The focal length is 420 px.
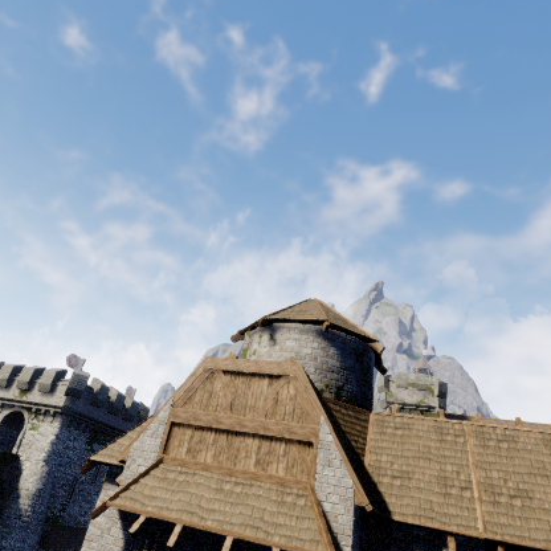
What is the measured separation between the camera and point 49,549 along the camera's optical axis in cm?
3354

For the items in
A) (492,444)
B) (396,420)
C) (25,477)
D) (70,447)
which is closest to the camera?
(492,444)

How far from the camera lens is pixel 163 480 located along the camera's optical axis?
11518 mm

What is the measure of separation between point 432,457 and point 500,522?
230cm

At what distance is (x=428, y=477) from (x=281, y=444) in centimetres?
478

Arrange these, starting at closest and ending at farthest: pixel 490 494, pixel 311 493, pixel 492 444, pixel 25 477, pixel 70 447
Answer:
1. pixel 311 493
2. pixel 490 494
3. pixel 492 444
4. pixel 25 477
5. pixel 70 447

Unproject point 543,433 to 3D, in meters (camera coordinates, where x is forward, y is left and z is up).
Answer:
(13.96, -8.15, -4.92)

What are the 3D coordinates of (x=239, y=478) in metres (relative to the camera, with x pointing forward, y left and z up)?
(11.25, 0.99, -5.26)

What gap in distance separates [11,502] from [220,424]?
29313 millimetres

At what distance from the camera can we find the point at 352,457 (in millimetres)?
13634

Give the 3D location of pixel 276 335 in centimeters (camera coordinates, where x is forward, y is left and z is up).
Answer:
(1686, 5, -247)

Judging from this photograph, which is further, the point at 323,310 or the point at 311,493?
the point at 323,310

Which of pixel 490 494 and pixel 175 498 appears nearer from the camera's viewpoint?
pixel 175 498

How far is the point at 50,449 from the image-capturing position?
33.5 metres

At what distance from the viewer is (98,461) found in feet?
49.9

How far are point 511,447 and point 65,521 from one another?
3545cm

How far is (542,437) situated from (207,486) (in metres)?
10.2

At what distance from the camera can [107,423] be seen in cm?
3874

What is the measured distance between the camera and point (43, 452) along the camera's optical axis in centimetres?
3338

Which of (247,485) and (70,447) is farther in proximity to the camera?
(70,447)

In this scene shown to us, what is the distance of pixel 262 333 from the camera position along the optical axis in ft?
57.0

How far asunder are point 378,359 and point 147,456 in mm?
10333

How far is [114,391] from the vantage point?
39487 mm
